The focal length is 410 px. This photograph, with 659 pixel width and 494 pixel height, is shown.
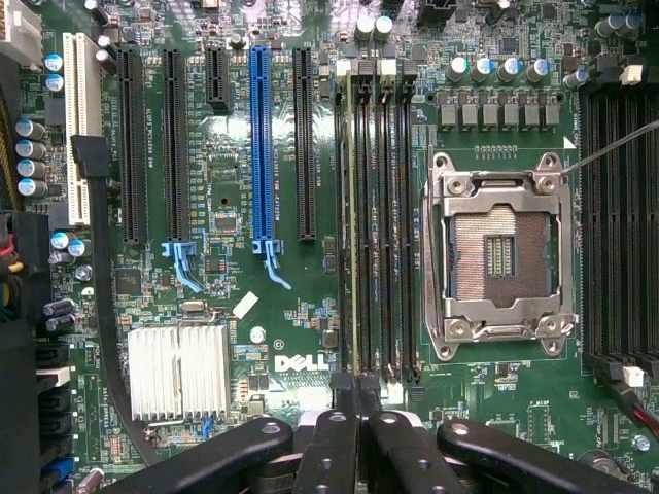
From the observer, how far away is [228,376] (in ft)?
0.636

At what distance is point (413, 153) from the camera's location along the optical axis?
0.659ft

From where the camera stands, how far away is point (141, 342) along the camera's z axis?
18.6 cm

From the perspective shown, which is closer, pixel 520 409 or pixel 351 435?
pixel 351 435

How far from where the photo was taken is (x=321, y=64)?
0.648 feet

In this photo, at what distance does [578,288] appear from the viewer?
0.677ft

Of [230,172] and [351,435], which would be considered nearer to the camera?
[351,435]

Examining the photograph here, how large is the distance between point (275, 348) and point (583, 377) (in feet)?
0.521

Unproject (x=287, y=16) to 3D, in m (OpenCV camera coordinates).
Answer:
(-0.020, -0.115, 0.197)

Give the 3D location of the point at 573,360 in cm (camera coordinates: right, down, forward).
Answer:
(12.6, 5.6, 20.7)

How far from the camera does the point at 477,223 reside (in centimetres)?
20.0

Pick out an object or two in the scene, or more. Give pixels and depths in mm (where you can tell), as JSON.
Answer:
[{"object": "ram", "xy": [356, 226]}, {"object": "empty processor socket", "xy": [499, 252], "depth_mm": 202}, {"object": "finned heat sink", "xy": [176, 372], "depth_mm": 188}]

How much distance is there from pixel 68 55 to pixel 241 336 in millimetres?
150

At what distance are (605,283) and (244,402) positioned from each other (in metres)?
0.191

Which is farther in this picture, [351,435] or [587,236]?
[587,236]

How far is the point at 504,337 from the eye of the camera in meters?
0.199

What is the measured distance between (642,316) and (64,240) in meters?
0.287

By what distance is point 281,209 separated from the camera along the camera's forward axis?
0.651ft
